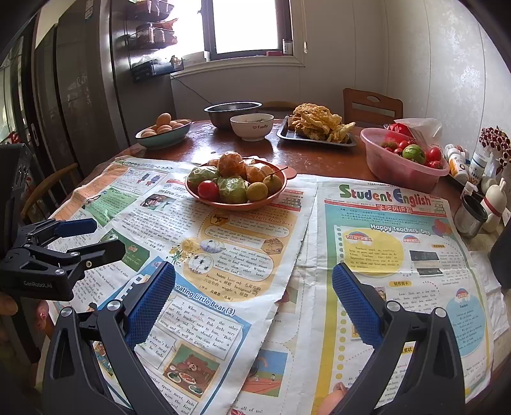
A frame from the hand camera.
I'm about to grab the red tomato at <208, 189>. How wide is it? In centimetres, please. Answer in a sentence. To fit around the red tomato at <208, 189>, the fingers should spread 2.8 centimetres.
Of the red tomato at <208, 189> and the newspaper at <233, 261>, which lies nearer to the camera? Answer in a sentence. Weighing the red tomato at <208, 189> against the newspaper at <233, 261> for camera distance, the nearer is the newspaper.
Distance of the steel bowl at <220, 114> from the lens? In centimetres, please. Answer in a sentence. The steel bowl at <220, 114> is at a depth of 52.8 centimetres.
